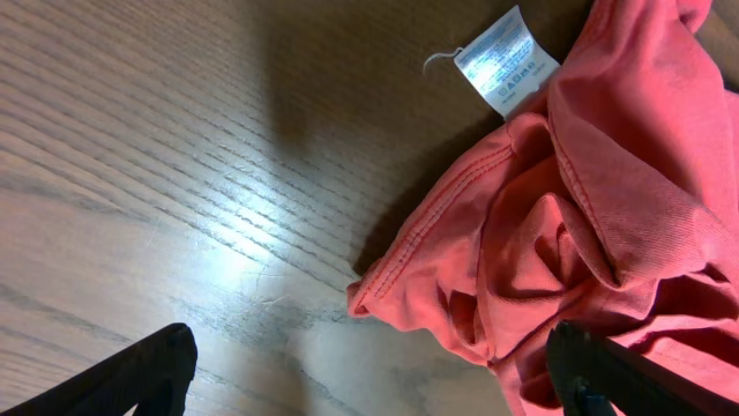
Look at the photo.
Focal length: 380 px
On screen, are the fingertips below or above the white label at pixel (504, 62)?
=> The fingertips appear below the white label at pixel (504, 62) in the camera image.
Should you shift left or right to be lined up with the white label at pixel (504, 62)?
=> Looks like right.
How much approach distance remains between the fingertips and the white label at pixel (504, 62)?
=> 10.5cm along the approach axis.
